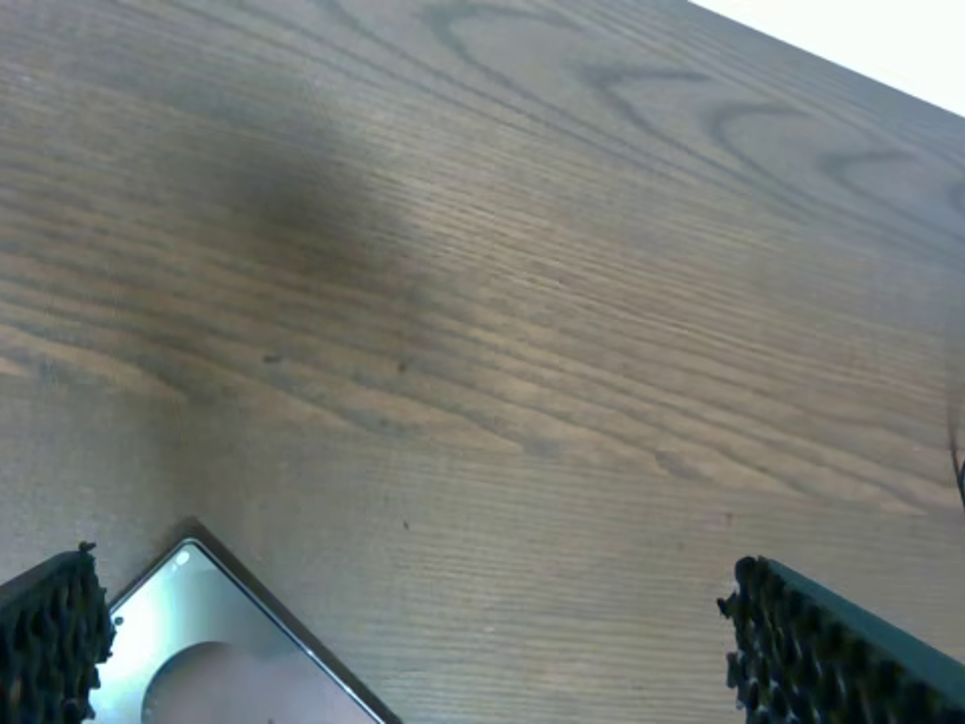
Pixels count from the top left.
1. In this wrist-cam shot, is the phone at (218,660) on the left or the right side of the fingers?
The answer is left.
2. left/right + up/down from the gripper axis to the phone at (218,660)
It's 8 cm left and 14 cm down.
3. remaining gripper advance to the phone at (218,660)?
10 cm forward.
